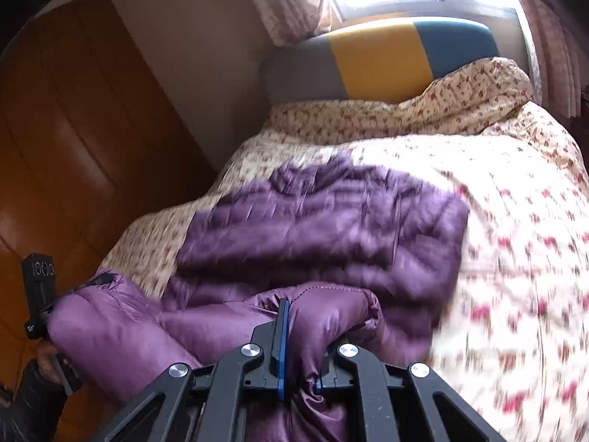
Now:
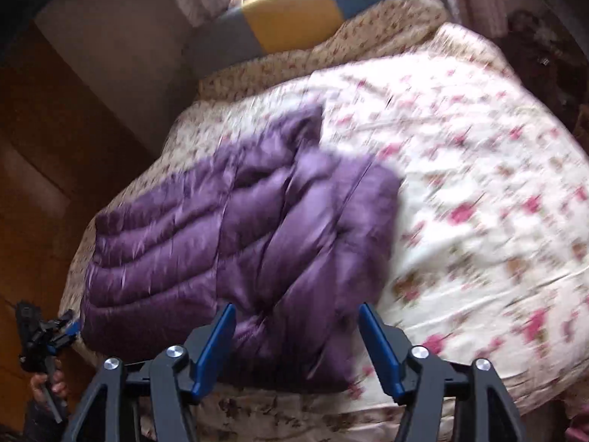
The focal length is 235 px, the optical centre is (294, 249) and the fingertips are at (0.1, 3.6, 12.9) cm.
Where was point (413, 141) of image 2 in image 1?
[503, 301]
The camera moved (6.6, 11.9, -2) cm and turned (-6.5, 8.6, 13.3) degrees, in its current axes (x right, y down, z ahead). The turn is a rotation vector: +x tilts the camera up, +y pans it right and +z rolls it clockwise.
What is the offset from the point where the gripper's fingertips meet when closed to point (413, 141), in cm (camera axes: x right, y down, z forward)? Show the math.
Same point in image 1: (503, 301)
Lens distortion: too large to triangulate
Depth ≈ 24.5 cm
Right of the camera ≈ 14.9 cm
Down from the camera ≈ -13.6 cm
Offset = (right, down, depth) − fingertips = (14.9, -13.6, 24.5) − (0.1, 3.6, 12.9) = (14.8, -17.2, 11.6) cm
If I closed now, would that point be between the fingertips? no
